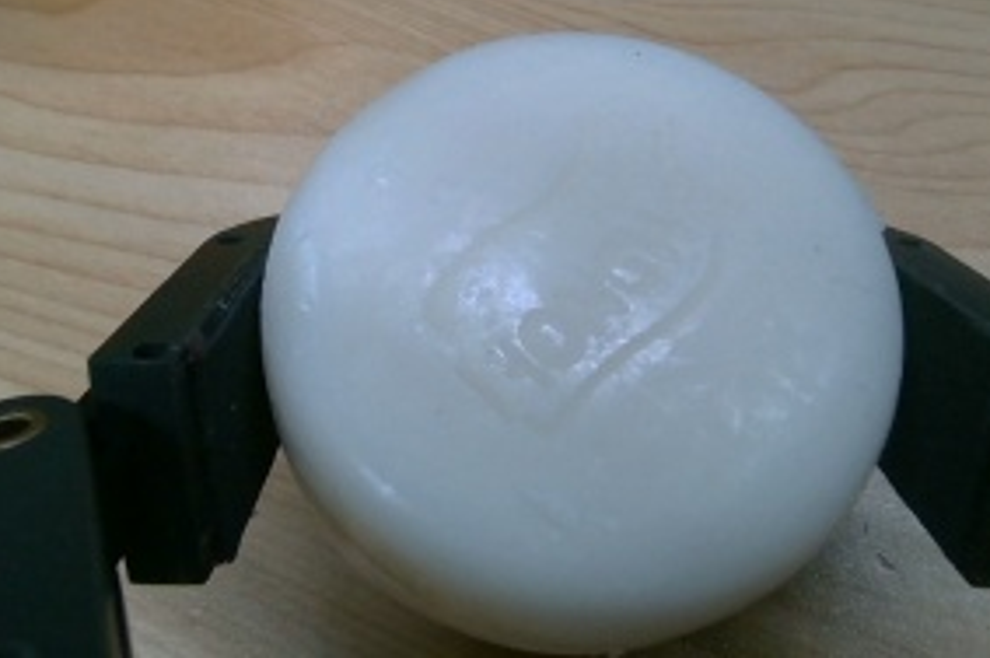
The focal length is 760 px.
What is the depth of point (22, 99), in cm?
15.3
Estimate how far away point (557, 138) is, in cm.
7.9
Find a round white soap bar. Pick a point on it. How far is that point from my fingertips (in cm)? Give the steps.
Where the fingertips would meet: at (555, 296), depth: about 11.2 cm
Round white soap bar: at (582, 309), depth: about 7.1 cm
Forward = object depth - fingertip depth = 7.1 - 11.2 = -4.1 cm
Right of the fingertips: about -0.1 cm
Down from the fingertips: about -0.2 cm
Straight-line distance = sqrt(forward^2 + right^2 + down^2) = sqrt((-4.1)^2 + (-0.1)^2 + (-0.2)^2) = 4.1 cm
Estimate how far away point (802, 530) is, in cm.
6.7
